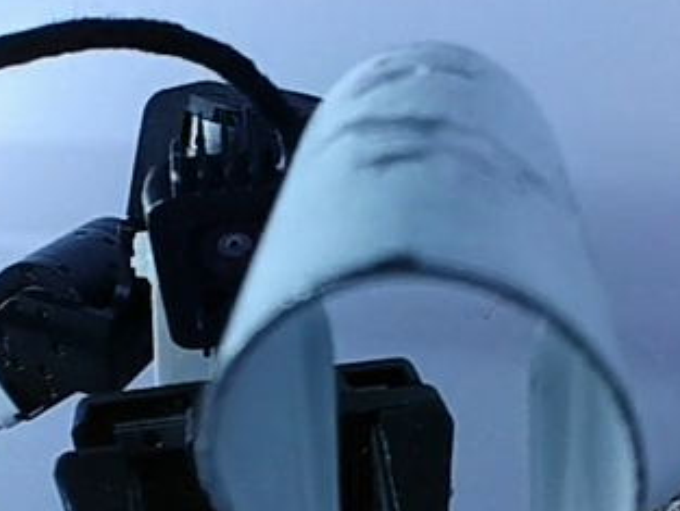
Give me the depth of the spot at pixel <389, 342>.
A) 104.9 cm
B) 58.7 cm
-> B) 58.7 cm
Can you see whether the spot at pixel <587, 201> or the spot at pixel <66, 346> is farther from the camera?
A) the spot at pixel <587, 201>
B) the spot at pixel <66, 346>
-> A) the spot at pixel <587, 201>
Estimate depth: the spot at pixel <209, 5>.
A) 54.9 cm
B) 113.0 cm
C) 232.3 cm
-> A) 54.9 cm
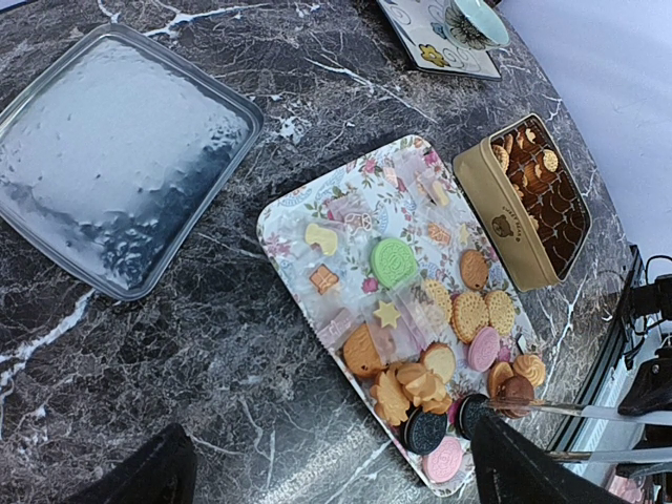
Give me the depth of the spot at pixel <605, 125>.
A) 112.3 cm
B) 62.0 cm
C) 203.5 cm
-> B) 62.0 cm
Can you see whether the spot at pixel <590, 198> or the spot at pixel <315, 102> is farther from the camera?
A) the spot at pixel <315, 102>
B) the spot at pixel <590, 198>
-> B) the spot at pixel <590, 198>
Estimate depth: the spot at pixel <246, 57>.
A) 17.3 cm
B) 29.7 cm
C) 51.3 cm
-> B) 29.7 cm
